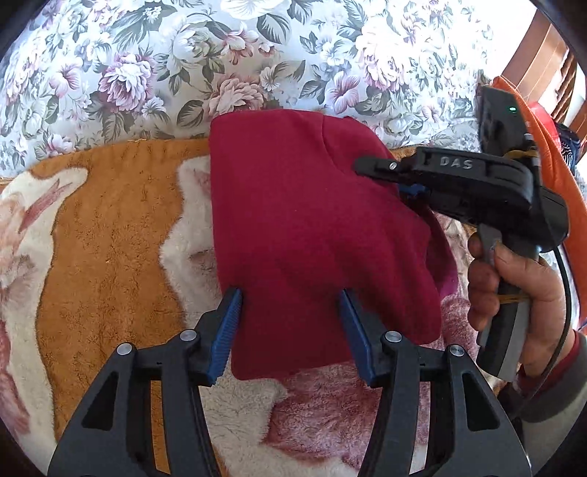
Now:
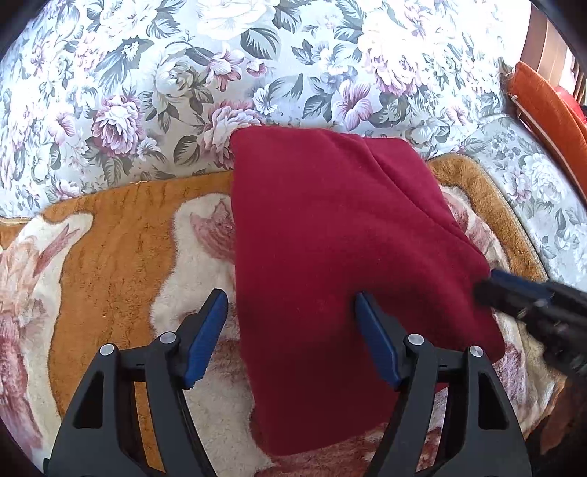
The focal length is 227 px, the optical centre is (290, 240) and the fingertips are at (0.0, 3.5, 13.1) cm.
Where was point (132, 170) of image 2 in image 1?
[133, 128]
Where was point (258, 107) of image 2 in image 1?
[263, 83]
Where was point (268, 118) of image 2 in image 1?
[270, 94]
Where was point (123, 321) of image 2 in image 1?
[130, 264]
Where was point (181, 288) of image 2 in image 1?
[191, 231]
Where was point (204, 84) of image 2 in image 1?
[219, 56]
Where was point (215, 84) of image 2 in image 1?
[229, 58]
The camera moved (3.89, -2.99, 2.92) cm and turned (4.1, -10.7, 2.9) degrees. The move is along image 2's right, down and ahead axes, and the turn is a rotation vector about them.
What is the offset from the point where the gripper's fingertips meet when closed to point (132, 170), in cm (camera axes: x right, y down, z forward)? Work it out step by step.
Match in image 1: (133, 128)
Lens distortion: too large to triangulate
Depth ≈ 23.7 cm
Right of the camera ≈ -21.0 cm
Down from the camera ≈ -9.2 cm
Offset = (right, down, depth) − fingertips = (-21.0, -9.2, 23.7) − (0.0, 3.5, 13.1) = (-21.0, -12.7, 10.6) cm
Would the fingertips close on that exact spot? no
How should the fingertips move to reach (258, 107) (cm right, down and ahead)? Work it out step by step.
Match in image 1: (263, 83)
Lens distortion: too large to triangulate
Depth ≈ 23.0 cm
Right of the camera ≈ -3.7 cm
Down from the camera ≈ -15.5 cm
Offset = (right, down, depth) − fingertips = (-3.7, -15.5, 23.0) − (0.0, 3.5, 13.1) = (-3.7, -19.0, 9.9) cm
Would the fingertips close on that exact spot? no
